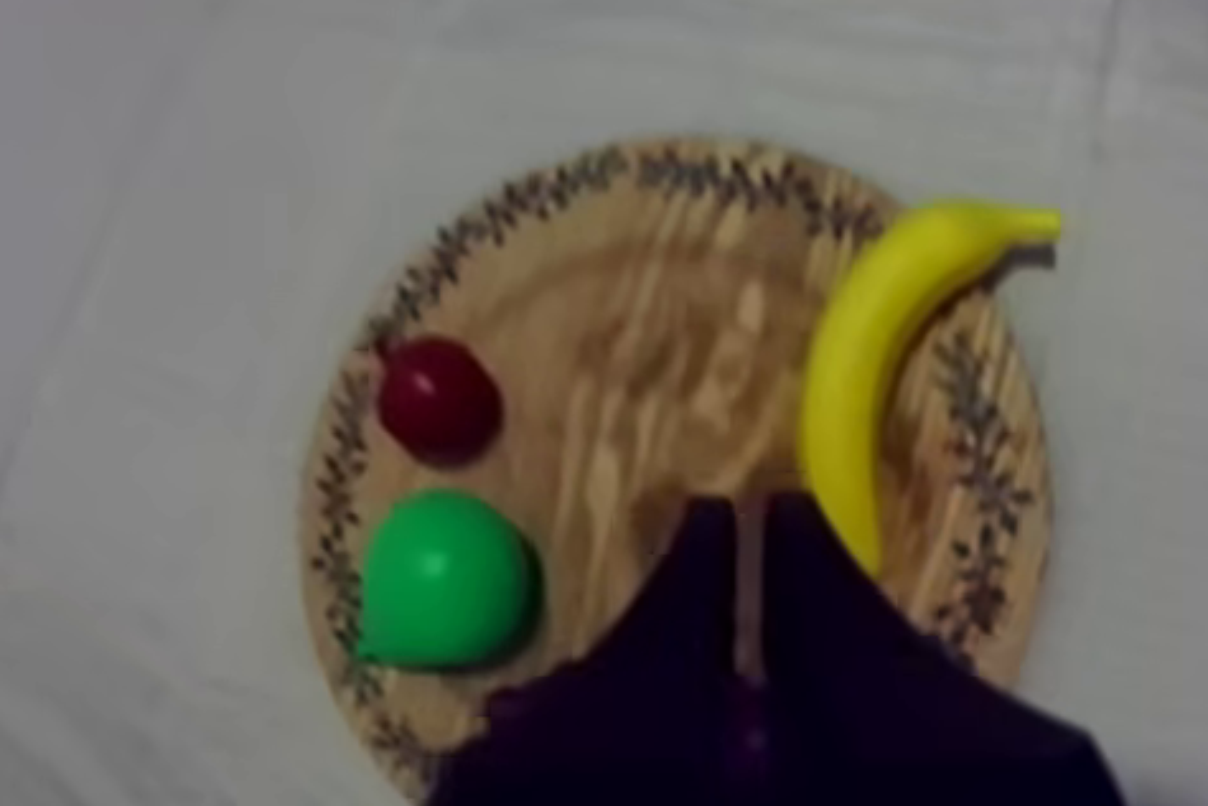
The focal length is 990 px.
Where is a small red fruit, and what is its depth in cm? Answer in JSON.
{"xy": [441, 403], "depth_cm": 40.0}
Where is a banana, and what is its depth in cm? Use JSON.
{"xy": [944, 242], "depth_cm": 36.1}
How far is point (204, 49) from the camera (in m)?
0.613
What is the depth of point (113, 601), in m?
0.468
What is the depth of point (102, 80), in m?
0.571
